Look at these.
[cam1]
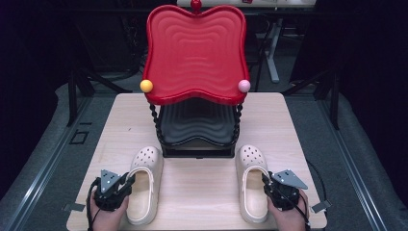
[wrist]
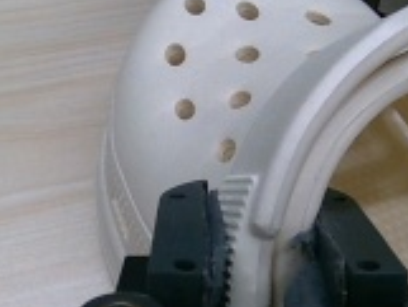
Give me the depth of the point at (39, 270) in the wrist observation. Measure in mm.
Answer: 186
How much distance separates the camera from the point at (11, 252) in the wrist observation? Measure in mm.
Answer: 191
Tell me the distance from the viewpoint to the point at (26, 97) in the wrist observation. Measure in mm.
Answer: 245
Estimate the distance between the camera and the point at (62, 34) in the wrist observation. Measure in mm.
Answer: 276
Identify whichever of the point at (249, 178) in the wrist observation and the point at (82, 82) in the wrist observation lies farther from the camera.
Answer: point at (82, 82) in the wrist observation
